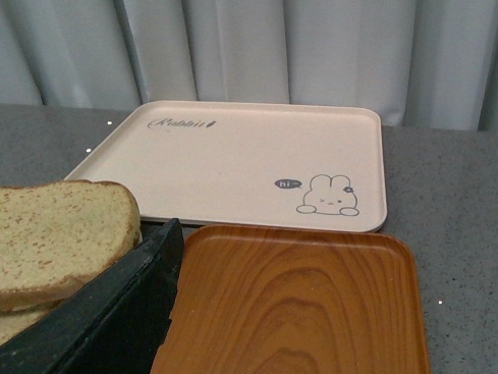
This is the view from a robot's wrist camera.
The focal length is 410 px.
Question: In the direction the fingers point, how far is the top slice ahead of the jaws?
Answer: approx. 16.6 cm

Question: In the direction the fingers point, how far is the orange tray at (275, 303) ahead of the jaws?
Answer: approx. 15.4 cm

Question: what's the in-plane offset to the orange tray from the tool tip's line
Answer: 3.7 cm left; 22.9 cm down

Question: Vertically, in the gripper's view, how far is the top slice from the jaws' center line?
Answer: 16.2 cm down

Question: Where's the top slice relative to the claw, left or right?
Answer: left

